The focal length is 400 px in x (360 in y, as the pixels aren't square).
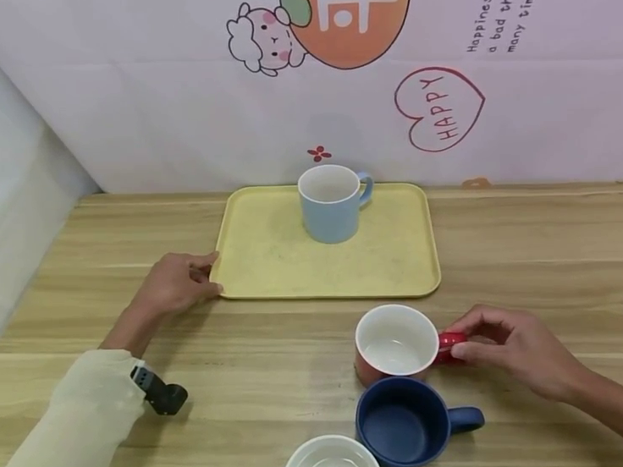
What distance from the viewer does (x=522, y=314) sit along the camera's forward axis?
0.376 meters

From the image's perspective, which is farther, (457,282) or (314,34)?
(457,282)

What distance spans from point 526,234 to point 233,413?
18.22 inches

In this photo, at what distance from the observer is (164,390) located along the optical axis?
0.396 meters

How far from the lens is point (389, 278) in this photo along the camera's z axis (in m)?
0.522

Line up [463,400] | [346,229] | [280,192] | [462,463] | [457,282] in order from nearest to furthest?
[462,463] < [463,400] < [457,282] < [346,229] < [280,192]

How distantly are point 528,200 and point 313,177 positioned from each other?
0.334 meters

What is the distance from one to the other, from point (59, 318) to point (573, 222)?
71.9cm

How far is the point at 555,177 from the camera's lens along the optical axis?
1.978ft

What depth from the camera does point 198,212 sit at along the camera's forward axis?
0.639 m

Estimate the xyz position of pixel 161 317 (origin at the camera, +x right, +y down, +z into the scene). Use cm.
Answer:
(-15.5, 9.7, 42.1)

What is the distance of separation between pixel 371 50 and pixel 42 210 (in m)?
0.508

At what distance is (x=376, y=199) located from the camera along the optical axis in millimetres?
617

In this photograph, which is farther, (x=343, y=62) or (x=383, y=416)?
(x=343, y=62)

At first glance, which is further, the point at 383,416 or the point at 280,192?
the point at 280,192

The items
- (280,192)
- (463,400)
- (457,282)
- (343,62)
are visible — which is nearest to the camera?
(463,400)

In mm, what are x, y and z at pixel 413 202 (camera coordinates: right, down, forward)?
(153, -52, 603)

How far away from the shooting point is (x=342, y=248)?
567 millimetres

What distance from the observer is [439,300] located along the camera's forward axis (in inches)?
19.70

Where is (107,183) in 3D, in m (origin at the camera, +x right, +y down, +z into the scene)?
(-0.338, -0.093, 0.689)

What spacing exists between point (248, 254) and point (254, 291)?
6.8cm

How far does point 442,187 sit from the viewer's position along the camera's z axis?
2.090 ft

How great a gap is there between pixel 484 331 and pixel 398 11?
0.387 m
